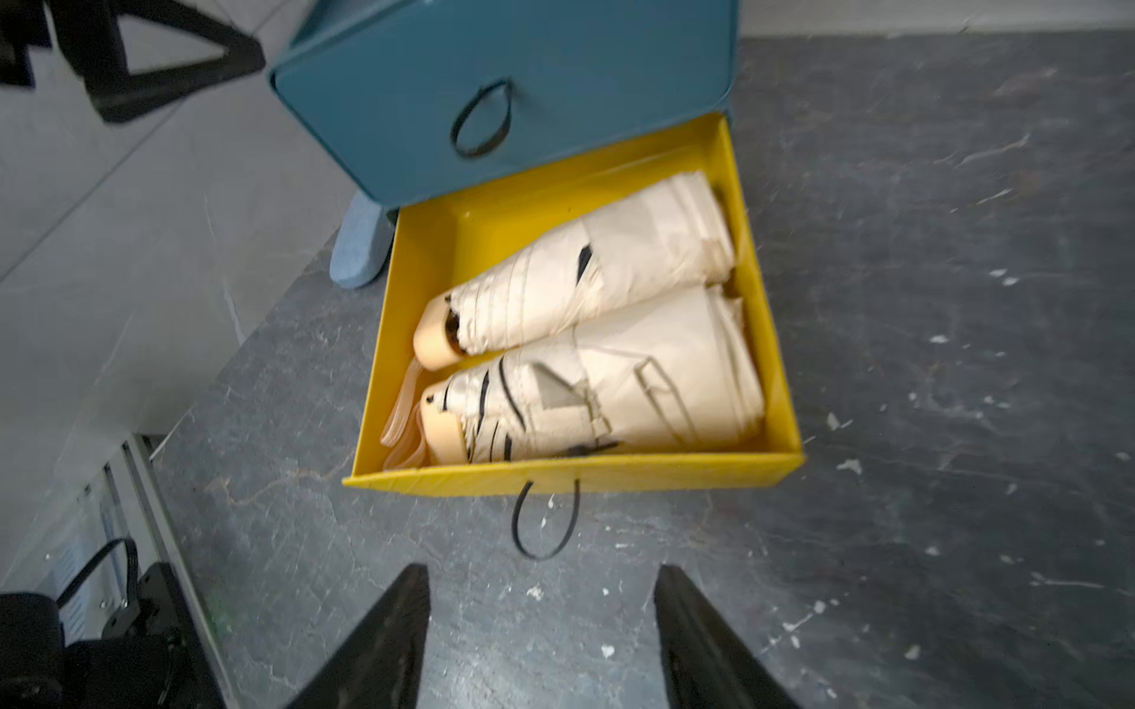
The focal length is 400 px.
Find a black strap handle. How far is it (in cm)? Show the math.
Position in the image: (498, 136)
Endpoints: (457, 153), (512, 91)
Apparent size = √((512 − 457)² + (153 − 91)²) = 83 px
Actual size ≈ 3.8 cm
Distance = focal length × actual size ÷ apparent size = 400 × 3.8 ÷ 83 = 18.3 cm
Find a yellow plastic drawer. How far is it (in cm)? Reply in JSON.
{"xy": [459, 232], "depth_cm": 29.1}
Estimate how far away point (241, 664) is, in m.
0.31
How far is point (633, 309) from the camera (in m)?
0.18
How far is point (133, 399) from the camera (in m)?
0.49
